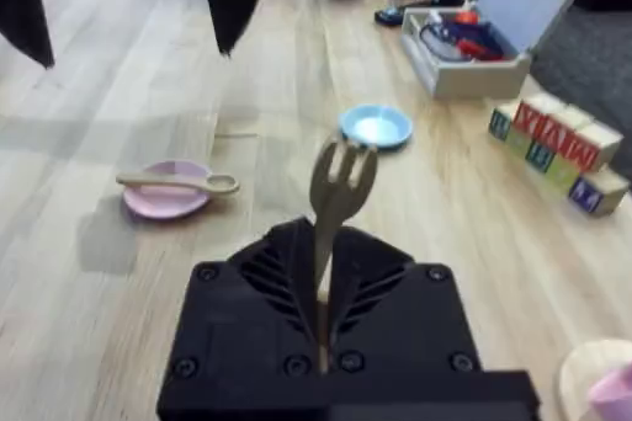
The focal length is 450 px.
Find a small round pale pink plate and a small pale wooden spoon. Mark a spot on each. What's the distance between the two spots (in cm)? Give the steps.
Small round pale pink plate: pixel (160, 203), depth: about 39.5 cm
Small pale wooden spoon: pixel (218, 185), depth: about 40.8 cm
Difference in the image plane: about 5.1 cm
Depth difference = 40.8 - 39.5 = 1.3 cm
Straight-line distance = sqrt(difference in the image plane^2 + depth difference^2) = sqrt(5.1^2 + 1.3^2) = 5.3 cm
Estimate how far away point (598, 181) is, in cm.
39.9
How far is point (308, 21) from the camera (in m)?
0.715
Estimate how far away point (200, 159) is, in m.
0.451
